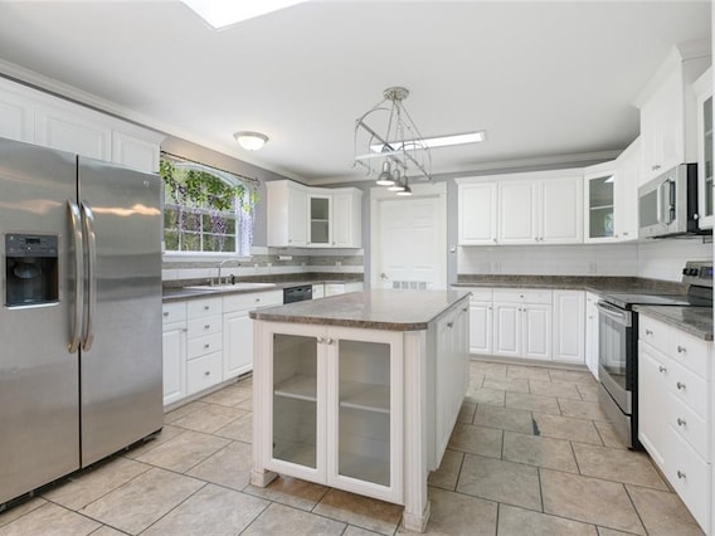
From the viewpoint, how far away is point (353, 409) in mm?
1787

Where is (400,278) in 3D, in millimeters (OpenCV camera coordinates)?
(651, 159, 5444)

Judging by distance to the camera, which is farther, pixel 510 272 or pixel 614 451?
pixel 510 272

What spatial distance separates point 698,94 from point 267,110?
2.98 meters

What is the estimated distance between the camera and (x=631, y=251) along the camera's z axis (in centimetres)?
405

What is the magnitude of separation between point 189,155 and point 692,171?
412 centimetres

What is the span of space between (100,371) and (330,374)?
4.54ft

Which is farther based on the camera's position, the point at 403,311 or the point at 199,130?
the point at 199,130

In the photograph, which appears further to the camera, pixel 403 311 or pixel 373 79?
pixel 373 79

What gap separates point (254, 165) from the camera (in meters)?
4.81

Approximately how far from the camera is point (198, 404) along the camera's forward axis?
317 centimetres

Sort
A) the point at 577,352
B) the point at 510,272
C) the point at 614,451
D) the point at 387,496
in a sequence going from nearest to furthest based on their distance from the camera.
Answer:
the point at 387,496, the point at 614,451, the point at 577,352, the point at 510,272

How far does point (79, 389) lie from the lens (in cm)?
207

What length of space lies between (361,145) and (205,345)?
8.62 feet

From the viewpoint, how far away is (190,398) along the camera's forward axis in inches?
126

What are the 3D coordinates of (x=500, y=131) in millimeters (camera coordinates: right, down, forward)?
(1417, -1348, 3597)

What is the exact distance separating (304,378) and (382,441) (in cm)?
50

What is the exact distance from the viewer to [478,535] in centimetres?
157

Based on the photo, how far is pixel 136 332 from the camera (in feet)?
7.71

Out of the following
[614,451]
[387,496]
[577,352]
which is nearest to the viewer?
[387,496]

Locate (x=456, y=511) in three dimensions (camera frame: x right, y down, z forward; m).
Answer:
(0.47, 1.15, 1.73)

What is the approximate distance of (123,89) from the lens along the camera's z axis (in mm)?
2833

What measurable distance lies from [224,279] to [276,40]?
2.73 m
